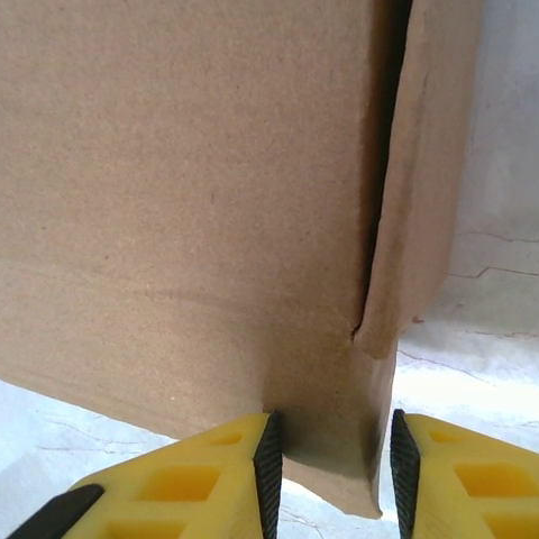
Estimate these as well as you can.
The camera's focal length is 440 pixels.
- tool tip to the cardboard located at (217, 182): 6 centimetres
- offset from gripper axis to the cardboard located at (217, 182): left by 2 centimetres, then up by 5 centimetres
